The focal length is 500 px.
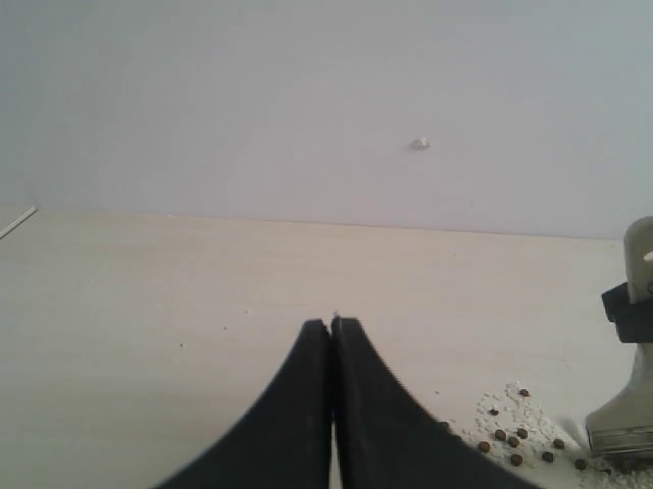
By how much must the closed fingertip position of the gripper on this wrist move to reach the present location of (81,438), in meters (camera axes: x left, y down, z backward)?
(0.173, 0.121, -0.238)

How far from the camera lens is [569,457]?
365mm

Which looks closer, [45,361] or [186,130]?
[45,361]

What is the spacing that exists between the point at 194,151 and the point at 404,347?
387mm

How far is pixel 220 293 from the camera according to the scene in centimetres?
53.6

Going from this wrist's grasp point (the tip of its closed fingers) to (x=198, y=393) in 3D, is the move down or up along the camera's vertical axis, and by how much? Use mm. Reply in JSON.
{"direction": "down", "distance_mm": 105}

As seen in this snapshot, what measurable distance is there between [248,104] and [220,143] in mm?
66

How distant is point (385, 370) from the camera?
9.1 cm

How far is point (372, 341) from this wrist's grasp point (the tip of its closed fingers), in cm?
36.7

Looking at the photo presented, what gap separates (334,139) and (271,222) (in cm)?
15.1

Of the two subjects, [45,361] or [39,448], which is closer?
[39,448]

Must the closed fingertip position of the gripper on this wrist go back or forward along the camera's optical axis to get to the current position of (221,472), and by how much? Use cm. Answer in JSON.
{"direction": "back", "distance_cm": 5.8}

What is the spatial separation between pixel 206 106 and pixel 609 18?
492mm

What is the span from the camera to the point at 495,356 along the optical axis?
46.6 cm

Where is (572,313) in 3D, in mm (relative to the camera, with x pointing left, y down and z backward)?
(-265, 98, -541)

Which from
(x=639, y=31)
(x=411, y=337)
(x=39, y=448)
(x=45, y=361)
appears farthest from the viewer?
(x=639, y=31)

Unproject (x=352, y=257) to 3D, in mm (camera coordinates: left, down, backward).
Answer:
(-35, 45, -630)

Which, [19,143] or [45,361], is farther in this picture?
[19,143]

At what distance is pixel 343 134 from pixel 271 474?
2.022 ft

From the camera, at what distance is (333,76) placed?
624 mm

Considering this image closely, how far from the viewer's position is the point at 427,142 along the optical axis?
66.2 cm

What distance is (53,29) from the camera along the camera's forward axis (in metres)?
0.604

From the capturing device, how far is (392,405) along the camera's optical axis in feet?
0.257

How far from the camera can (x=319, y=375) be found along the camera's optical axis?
0.089m

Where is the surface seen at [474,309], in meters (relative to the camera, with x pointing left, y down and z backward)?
(-0.160, 0.093, -0.536)

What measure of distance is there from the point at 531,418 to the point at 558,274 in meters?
0.269

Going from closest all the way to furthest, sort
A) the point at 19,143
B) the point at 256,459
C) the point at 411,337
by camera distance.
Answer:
the point at 256,459, the point at 411,337, the point at 19,143
